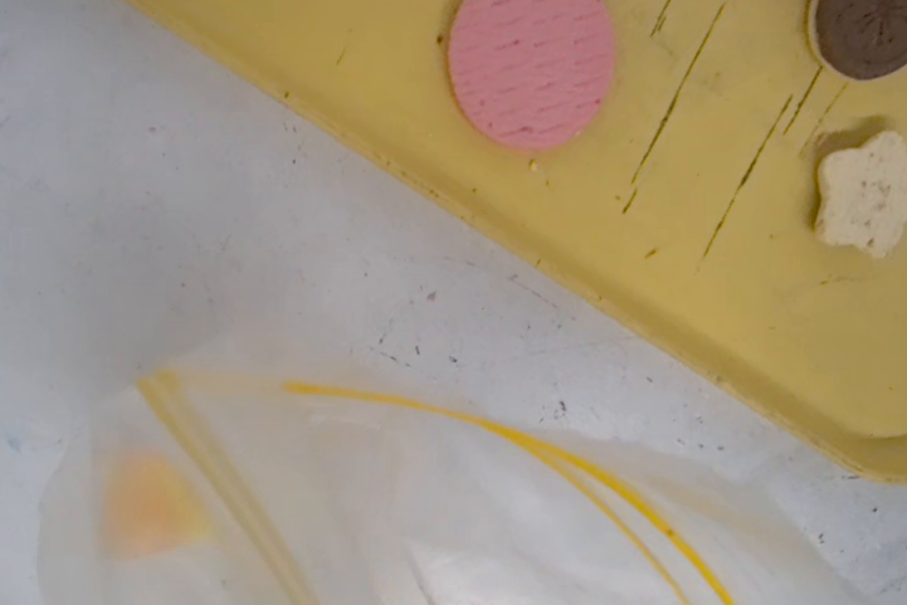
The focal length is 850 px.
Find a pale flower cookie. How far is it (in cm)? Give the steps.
Location: (876, 190)
Edge pixels: (847, 149), (890, 252)
Apparent size = √((890 - 847)² + (252 - 149)²) = 112 px
Actual size ≈ 3.0 cm
Distance from the camera = focal length × actual size / apparent size = 850 × 3.0 / 112 = 22.8 cm
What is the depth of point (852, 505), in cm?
25.9
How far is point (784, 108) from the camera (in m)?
0.223
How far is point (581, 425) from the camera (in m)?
0.247
